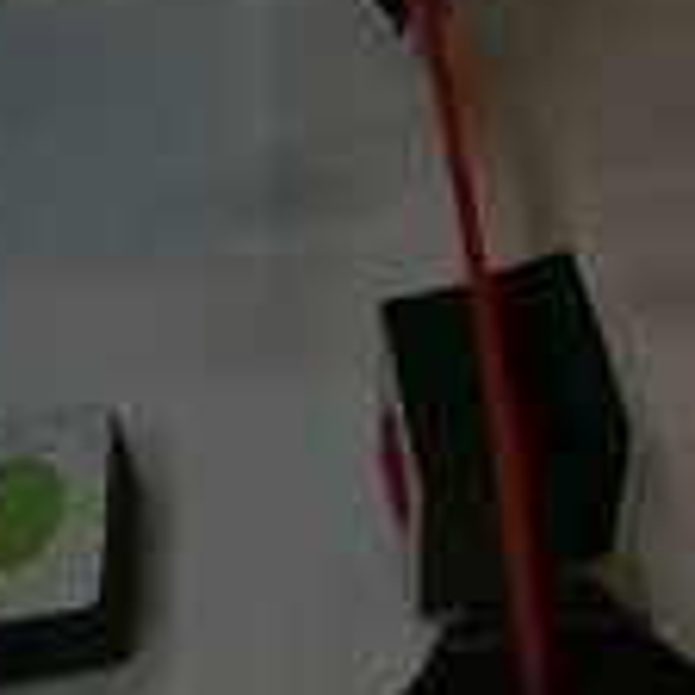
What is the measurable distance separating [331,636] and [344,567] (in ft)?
0.037

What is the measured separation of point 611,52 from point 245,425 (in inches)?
4.84

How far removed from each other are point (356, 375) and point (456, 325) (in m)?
0.044

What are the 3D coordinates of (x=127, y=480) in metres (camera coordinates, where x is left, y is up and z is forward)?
(0.044, -0.021, 0.205)

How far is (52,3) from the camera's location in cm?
29.2

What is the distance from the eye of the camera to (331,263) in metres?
0.234

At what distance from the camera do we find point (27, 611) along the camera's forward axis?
0.602ft

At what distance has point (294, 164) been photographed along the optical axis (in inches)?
9.85

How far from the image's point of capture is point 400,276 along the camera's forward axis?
22.9 centimetres

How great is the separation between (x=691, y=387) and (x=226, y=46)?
0.475 ft

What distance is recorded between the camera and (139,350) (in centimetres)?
23.0

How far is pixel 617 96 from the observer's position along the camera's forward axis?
0.806ft

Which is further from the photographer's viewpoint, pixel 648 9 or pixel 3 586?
pixel 648 9

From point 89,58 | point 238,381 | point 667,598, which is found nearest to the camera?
point 667,598

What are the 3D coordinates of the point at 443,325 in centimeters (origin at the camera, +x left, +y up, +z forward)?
(-1.8, 0.3, 17.8)

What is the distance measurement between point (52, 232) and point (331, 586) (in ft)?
0.348

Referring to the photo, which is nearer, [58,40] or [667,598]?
[667,598]

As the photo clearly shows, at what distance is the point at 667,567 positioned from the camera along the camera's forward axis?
0.184 metres

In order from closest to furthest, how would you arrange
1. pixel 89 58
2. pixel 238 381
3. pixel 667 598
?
1. pixel 667 598
2. pixel 238 381
3. pixel 89 58

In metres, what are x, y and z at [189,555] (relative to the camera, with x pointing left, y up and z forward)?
(0.032, -0.032, 0.203)

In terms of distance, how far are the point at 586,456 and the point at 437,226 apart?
7.9 cm

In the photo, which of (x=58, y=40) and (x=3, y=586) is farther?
(x=58, y=40)

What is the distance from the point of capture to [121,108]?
26.9 centimetres
